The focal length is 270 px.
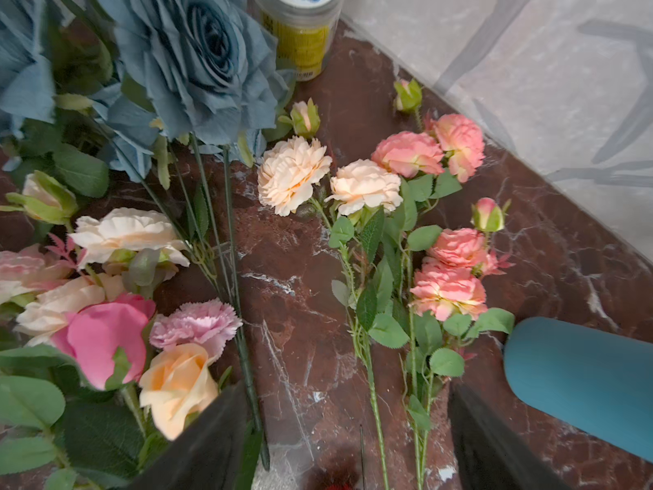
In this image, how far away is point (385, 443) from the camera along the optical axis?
29.2 centimetres

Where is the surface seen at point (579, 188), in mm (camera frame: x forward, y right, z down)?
(360, 359, -75)

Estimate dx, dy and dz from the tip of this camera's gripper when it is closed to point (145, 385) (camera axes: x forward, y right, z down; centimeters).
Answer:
(9.0, -12.2, 3.4)

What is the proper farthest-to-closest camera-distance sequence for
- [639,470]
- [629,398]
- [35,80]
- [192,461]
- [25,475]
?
1. [639,470]
2. [25,475]
3. [629,398]
4. [35,80]
5. [192,461]

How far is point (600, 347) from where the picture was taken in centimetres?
23.4

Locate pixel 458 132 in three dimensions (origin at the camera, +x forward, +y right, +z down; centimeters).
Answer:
(27.1, 13.7, -10.8)

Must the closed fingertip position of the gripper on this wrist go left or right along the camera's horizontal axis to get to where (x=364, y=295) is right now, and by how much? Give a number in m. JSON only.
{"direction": "right", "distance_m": 0.028}

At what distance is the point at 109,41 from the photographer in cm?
19.5

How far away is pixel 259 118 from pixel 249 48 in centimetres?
4.0

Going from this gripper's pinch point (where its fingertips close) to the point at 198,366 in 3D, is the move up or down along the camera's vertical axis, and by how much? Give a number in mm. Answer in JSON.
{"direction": "down", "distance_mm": 31}

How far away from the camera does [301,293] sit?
0.291m

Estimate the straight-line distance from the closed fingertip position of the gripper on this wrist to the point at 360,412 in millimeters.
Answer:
231

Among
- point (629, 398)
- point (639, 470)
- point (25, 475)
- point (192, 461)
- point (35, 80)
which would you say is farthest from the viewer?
point (639, 470)

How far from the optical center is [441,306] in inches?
9.96

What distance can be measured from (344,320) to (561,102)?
1.097 ft

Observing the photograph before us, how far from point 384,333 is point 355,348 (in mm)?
49

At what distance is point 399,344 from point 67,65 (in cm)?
30.2

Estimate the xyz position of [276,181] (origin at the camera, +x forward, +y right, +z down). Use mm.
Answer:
(245, -42, -52)

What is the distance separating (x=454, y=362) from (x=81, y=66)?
37.1cm

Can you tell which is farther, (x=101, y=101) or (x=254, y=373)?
(x=254, y=373)

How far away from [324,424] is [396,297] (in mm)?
143

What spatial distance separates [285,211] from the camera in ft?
0.870

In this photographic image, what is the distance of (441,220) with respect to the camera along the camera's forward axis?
1.070ft

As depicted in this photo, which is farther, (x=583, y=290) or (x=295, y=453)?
(x=583, y=290)

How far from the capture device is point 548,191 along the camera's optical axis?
0.357 m

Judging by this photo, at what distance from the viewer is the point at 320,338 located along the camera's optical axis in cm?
29.0

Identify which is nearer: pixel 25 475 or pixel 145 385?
pixel 145 385
